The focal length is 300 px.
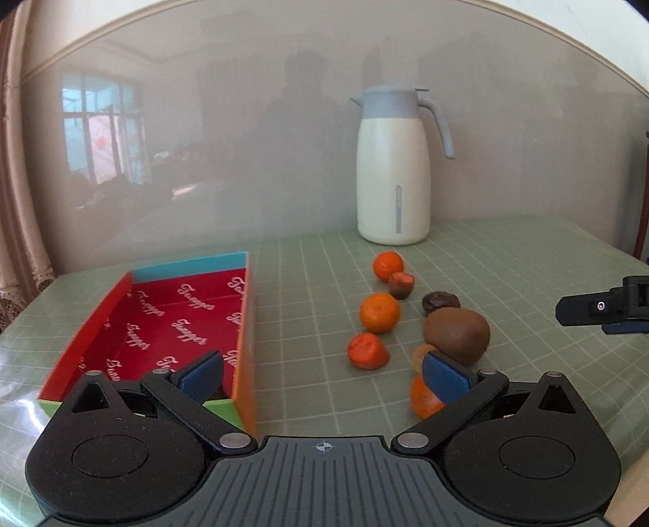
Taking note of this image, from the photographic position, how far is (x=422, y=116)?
50.5 centimetres

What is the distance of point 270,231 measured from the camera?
22.84 inches

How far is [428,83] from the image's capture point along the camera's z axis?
48.0 cm

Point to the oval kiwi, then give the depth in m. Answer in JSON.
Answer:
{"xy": [456, 335], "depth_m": 0.220}

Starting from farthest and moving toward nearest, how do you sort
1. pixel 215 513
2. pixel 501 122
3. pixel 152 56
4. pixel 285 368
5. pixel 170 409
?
1. pixel 501 122
2. pixel 152 56
3. pixel 285 368
4. pixel 170 409
5. pixel 215 513

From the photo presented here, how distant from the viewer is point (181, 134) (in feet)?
1.57

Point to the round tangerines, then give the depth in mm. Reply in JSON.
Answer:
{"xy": [379, 312], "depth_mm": 273}

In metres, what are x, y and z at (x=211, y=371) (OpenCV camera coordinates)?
(-0.047, 0.038, 0.116)

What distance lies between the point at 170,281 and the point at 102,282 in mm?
226

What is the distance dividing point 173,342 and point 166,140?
1.345ft

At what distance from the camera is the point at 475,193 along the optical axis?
0.58 meters

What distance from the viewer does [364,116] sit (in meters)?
0.43

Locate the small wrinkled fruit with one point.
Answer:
(440, 302)

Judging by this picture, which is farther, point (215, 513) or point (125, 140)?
point (125, 140)

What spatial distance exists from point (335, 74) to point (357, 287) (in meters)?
0.40

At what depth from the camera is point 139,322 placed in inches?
12.76

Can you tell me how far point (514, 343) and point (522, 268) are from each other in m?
0.19

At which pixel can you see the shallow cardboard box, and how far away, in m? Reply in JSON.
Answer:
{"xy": [170, 320], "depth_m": 0.326}

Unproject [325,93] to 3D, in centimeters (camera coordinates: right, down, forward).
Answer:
(0.2, -34.2, 48.0)

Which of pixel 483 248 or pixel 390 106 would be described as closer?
pixel 390 106

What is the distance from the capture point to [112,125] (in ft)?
1.45
